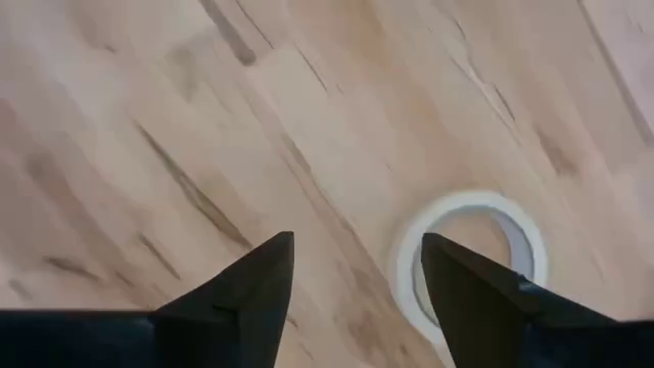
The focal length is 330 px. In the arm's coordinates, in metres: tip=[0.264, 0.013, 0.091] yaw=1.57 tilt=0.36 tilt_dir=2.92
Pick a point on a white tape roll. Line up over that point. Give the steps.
White tape roll: pixel (412, 239)
Spot straight below the gripper: (332, 213)
Error right in the image: about 0.047 m
Error up in the image: about -0.014 m
Image right, in the arm's axes = (cos(yaw), sin(yaw)) = (cos(1.57), sin(1.57)) = (0.001, 1.000)
Image up, in the arm's axes = (-sin(yaw), cos(yaw)) = (-1.000, 0.001)
Move = error right * image right + error up * image up = 0.047 * (0.001, 1.000) + (-0.014) * (-1.000, 0.001) = (0.014, 0.047) m
New position = tip + move = (0.264, 0.013) + (0.014, 0.047) = (0.278, 0.060) m
Distance to move = sqrt(0.014^2 + 0.047^2) = 0.049 m
Already lined up (within 0.02 m)? 0.049 >= 0.02, so no
